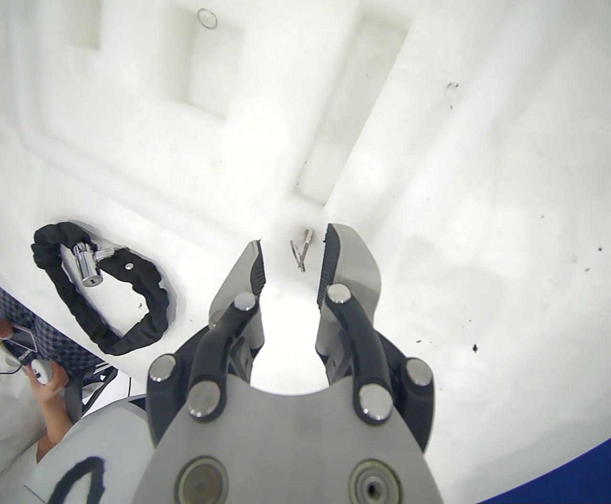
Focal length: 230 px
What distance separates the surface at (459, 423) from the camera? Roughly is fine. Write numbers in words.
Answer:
Twenty-two centimetres.
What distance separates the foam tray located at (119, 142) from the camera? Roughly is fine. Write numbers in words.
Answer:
Sixteen centimetres.
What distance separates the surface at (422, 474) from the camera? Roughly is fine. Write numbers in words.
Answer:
Five centimetres.
